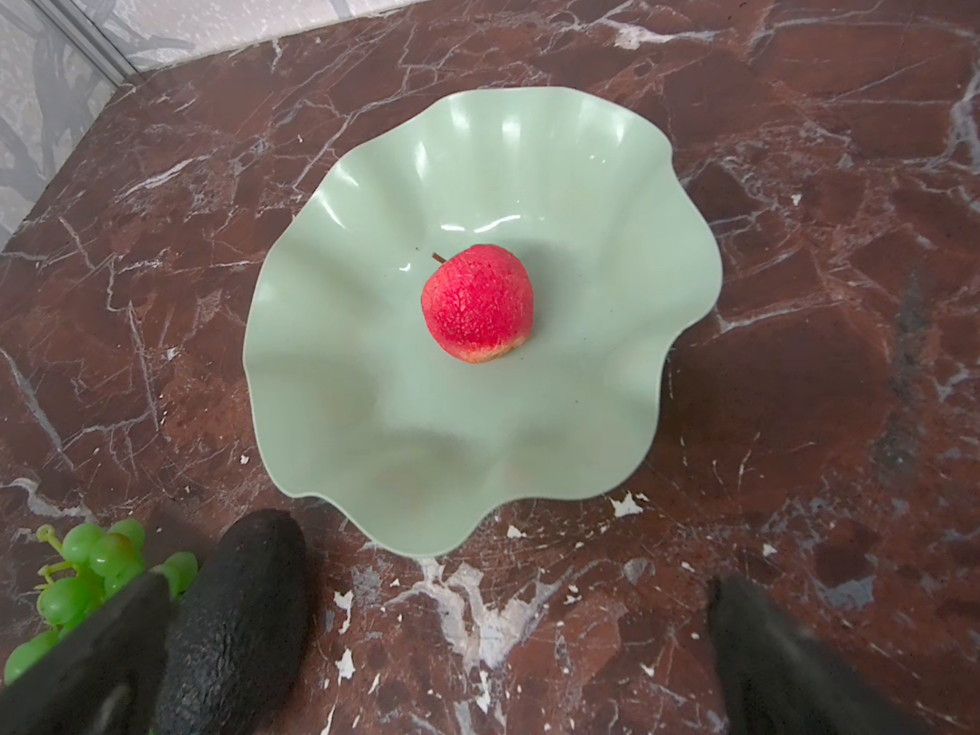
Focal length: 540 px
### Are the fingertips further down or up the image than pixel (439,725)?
Up

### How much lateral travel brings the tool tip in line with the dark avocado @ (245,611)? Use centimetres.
Left 8 cm

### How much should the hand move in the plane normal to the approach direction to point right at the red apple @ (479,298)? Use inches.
Right 1 in; down 1 in

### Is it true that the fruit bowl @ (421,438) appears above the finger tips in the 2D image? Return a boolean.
True

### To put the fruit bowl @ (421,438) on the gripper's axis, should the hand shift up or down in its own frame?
Down

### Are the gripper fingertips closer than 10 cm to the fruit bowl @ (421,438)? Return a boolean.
False

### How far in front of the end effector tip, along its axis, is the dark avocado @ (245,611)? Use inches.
About 3 in

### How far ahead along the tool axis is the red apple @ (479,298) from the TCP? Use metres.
About 0.16 m

